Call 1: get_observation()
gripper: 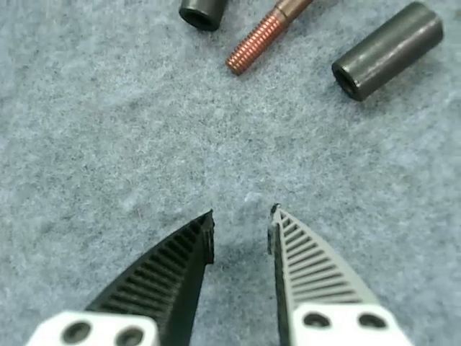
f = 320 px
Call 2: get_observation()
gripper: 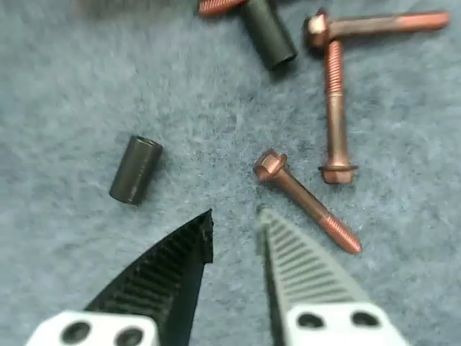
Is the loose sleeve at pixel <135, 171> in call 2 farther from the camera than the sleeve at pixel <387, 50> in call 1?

Yes

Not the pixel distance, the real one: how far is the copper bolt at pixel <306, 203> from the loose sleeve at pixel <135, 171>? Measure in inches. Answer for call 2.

About 3.6 inches

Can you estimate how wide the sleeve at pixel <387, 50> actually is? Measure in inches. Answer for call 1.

About 0.7 inches

